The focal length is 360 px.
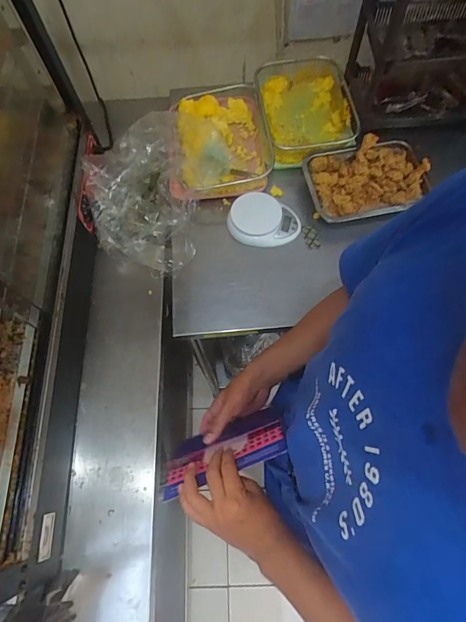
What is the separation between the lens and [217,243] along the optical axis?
0.767 metres

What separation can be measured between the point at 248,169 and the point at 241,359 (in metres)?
0.609

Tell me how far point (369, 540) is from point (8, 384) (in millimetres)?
559

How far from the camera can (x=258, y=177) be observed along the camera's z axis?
0.792m

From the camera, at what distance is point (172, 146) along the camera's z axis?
775mm

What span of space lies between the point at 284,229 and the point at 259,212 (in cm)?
6.5

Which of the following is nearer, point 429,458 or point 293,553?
point 429,458

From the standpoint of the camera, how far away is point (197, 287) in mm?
734

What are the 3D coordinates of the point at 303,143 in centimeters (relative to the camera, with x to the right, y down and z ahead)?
(15.8, -37.8, 81.1)

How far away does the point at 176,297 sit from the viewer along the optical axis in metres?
0.720

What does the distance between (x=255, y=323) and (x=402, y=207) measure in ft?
1.239

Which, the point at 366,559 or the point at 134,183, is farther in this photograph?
the point at 134,183

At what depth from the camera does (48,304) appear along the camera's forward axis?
608mm

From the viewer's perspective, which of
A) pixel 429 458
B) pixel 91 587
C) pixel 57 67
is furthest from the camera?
pixel 57 67

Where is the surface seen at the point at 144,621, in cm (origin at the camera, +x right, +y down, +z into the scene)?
(-14.0, 48.8, 56.5)

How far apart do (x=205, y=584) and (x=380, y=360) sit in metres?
1.375

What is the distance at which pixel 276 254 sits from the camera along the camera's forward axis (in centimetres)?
75.2

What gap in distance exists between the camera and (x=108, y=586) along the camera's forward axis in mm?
585

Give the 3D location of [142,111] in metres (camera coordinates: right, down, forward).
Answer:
(-0.278, -0.612, 1.107)

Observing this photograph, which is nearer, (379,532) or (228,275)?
(379,532)

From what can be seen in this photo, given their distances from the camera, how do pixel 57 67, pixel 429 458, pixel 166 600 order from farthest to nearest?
1. pixel 166 600
2. pixel 57 67
3. pixel 429 458

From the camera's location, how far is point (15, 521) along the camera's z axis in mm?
497

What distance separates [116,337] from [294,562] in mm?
532
